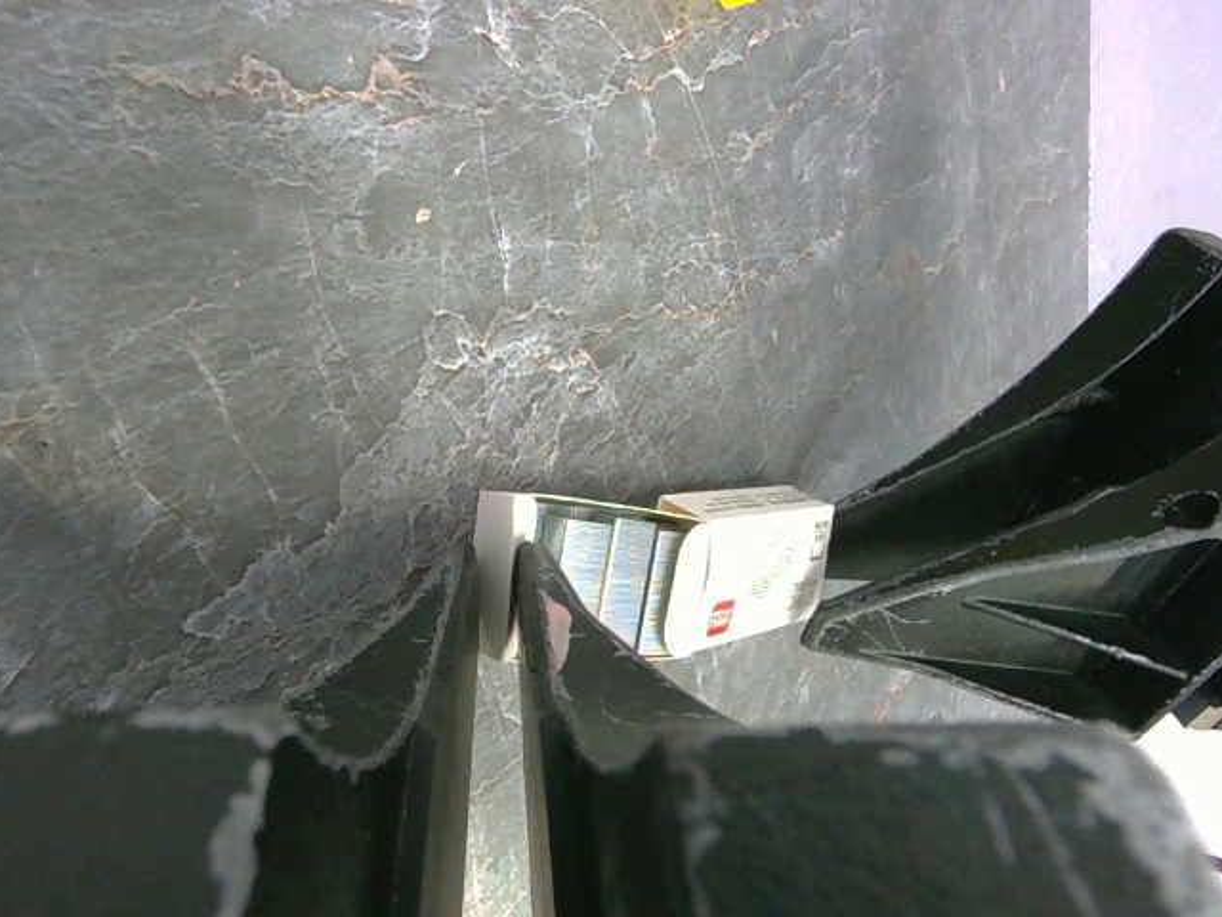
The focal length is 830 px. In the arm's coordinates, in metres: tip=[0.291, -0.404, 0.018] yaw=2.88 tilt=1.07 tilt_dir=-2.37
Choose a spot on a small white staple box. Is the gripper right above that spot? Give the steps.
Small white staple box: pixel (747, 554)
Where the gripper would land: (468, 559)
Offset right in the picture ≈ 0.067 m
Offset up in the picture ≈ -0.004 m
Picture right, in the arm's axes = (cos(yaw), sin(yaw)) = (cos(2.88), sin(2.88)) = (-0.966, 0.259)
Picture up, in the arm's axes = (-sin(yaw), cos(yaw)) = (-0.259, -0.966)
Move = offset right · picture right + offset up · picture up = 0.067 · (-0.966, 0.259) + (-0.004) · (-0.259, -0.966) = (-0.064, 0.021) m
New position = tip + move = (0.291, -0.404) + (-0.064, 0.021) = (0.227, -0.383) m
Distance to move = √((-0.064)² + 0.021²) = 0.067 m
Lined up (within 0.02 m)? 0.067 ≥ 0.02, so no
